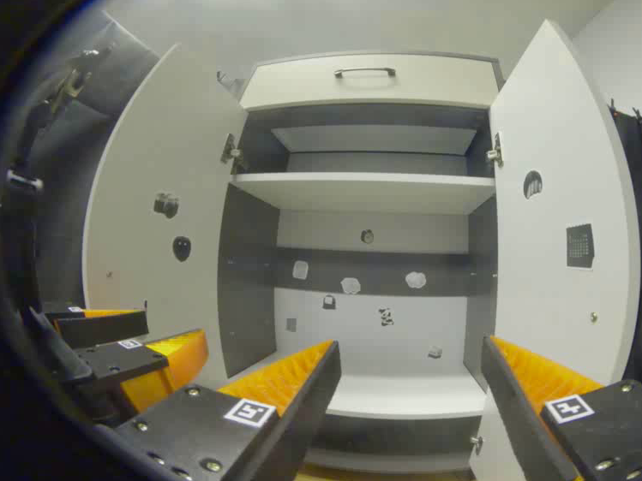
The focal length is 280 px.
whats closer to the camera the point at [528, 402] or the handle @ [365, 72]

That's the point at [528, 402].

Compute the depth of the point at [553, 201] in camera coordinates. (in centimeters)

It's roughly 18.9 cm from the lens.

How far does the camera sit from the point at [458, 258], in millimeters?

The point at [458, 258] sits about 616 mm away.

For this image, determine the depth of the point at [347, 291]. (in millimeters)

Approximately 685 mm.

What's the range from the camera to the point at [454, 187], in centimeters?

The camera is 41.0 cm from the point at [454, 187].

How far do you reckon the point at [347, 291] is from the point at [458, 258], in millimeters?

Estimated: 296 mm.

